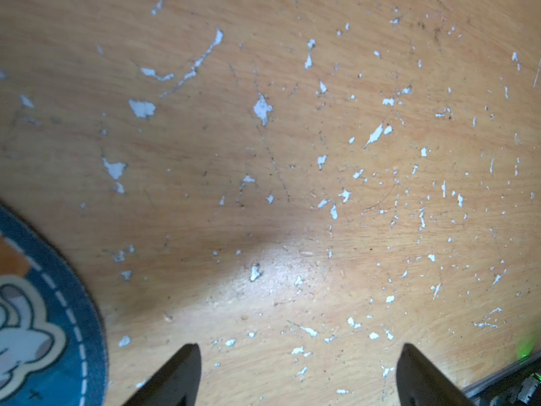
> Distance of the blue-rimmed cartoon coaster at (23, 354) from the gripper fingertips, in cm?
10.2 cm
